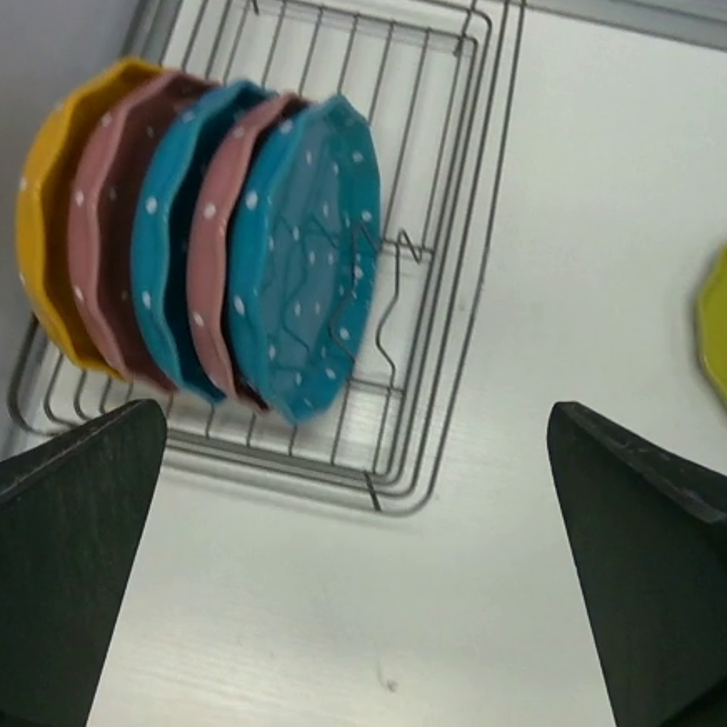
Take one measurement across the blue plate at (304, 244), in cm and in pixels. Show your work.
Actual size ≈ 17.3 cm
Edges: (282, 414), (321, 105)
Size in pixels = √((321 - 282)² + (414 - 105)²) = 311 px
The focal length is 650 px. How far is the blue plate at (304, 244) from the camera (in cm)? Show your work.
Depth = focal length × actual size / size in pixels = 650 × 17.3 / 311 = 36.2 cm
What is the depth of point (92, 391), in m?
0.484
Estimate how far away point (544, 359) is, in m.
0.503
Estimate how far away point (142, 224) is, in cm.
31.9
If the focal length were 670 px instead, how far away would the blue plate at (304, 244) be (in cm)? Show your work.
Depth = focal length × actual size / size in pixels = 670 × 17.3 / 311 = 37.3 cm
